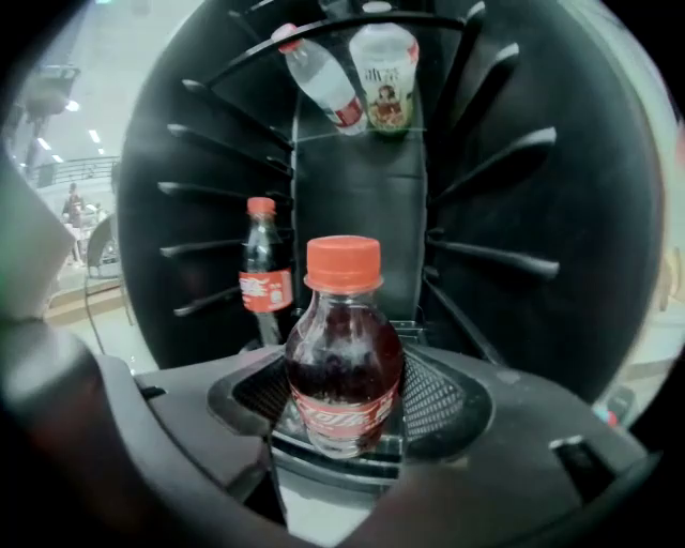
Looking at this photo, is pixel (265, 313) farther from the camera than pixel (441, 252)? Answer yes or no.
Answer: no
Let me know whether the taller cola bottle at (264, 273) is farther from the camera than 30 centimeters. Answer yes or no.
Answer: no
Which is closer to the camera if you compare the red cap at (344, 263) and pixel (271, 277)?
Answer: the red cap at (344, 263)
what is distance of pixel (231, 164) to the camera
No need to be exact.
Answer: approx. 18 centimeters
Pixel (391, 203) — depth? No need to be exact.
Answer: approx. 30 centimeters
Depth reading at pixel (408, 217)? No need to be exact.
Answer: approx. 29 centimeters
